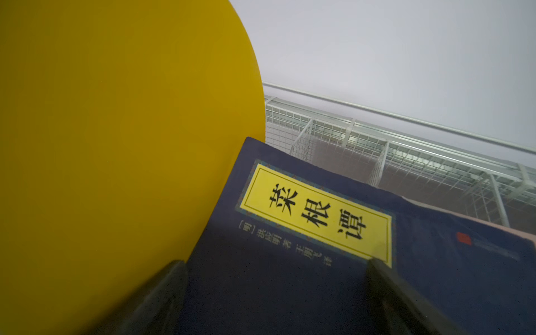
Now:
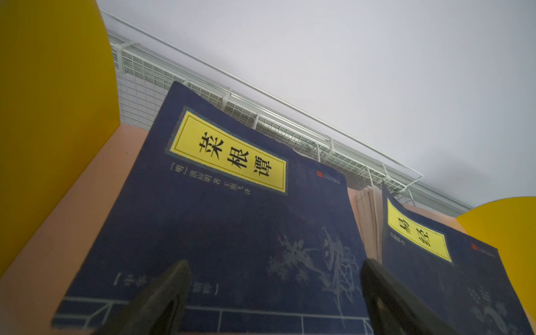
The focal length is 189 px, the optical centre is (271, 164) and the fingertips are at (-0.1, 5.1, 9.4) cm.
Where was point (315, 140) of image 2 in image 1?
[486, 169]
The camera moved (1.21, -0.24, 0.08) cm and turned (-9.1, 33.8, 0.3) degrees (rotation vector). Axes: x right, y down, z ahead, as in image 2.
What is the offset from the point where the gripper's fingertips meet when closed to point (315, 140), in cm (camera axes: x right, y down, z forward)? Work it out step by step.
Match in image 1: (486, 169)
Lens distortion: small
Corrected for the turn = (486, 169) rotated by (9.1, -33.8, -0.3) degrees = (322, 141)
Parallax in x = 322 - 315 = 7 px, too small to triangulate
Estimated depth ~ 32.3 cm
Right of the camera ~ 7.6 cm
Down from the camera ~ -3.8 cm
Offset = (right, down, depth) - fingertips = (7.6, -3.8, 32.3) - (-0.1, 5.1, 9.4) = (7.7, -8.9, 22.9) cm
Is that point where the fingertips would close? no
